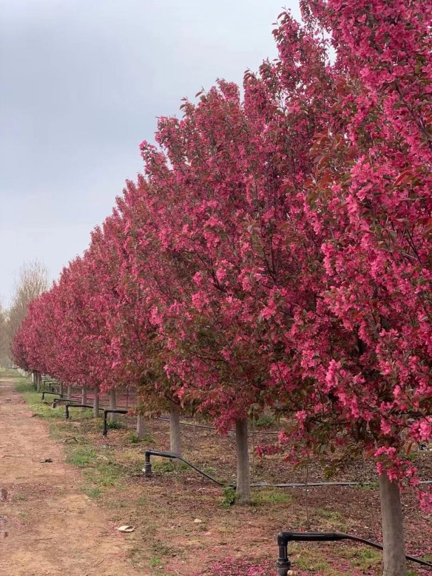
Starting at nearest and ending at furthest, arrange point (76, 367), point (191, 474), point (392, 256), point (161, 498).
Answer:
point (392, 256) < point (161, 498) < point (191, 474) < point (76, 367)

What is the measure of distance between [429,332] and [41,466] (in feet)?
38.1

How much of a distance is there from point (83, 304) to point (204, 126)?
46.0 feet

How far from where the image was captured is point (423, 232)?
10.3 feet

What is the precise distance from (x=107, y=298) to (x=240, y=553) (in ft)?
30.7

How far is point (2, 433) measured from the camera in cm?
1900

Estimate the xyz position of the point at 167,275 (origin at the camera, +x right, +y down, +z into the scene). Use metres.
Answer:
(-0.73, -0.19, 8.12)

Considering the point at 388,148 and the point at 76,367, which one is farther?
the point at 76,367

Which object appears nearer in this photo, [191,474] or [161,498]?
[161,498]

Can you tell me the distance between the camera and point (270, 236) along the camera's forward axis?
19.6 feet

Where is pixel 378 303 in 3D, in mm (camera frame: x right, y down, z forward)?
(1277, 123, 4285)

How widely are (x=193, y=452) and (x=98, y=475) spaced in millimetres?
3787

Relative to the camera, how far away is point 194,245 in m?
6.61

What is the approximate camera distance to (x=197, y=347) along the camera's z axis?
6.59 meters

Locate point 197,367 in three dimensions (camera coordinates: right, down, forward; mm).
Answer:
(-225, 993, 6789)

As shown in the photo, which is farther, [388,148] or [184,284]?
[184,284]

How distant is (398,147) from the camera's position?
389 cm

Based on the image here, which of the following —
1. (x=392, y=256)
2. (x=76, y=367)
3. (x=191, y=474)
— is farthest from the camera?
(x=76, y=367)

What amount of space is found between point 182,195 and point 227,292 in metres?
1.61

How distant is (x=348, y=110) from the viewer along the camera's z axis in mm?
4535

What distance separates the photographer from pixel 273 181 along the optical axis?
21.0ft

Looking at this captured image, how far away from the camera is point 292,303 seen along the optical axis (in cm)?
561

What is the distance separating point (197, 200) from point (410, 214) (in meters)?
4.11
